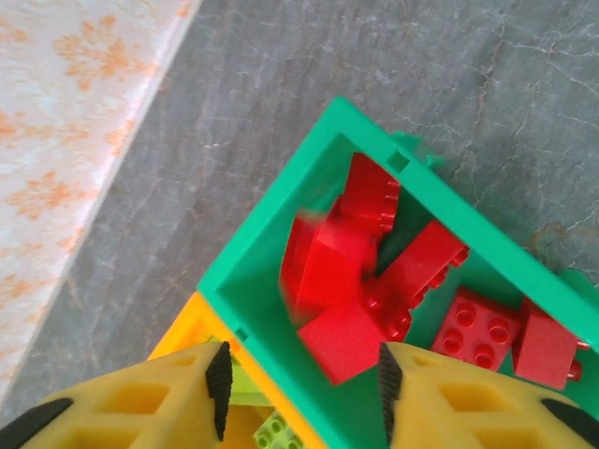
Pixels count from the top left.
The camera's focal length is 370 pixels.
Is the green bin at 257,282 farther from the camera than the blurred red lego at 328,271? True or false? true
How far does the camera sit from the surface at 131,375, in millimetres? 71 millimetres
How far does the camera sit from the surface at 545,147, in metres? 0.176 metres
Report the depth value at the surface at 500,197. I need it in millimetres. 189 millimetres
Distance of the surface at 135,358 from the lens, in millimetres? 356 millimetres
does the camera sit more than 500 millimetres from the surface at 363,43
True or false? false
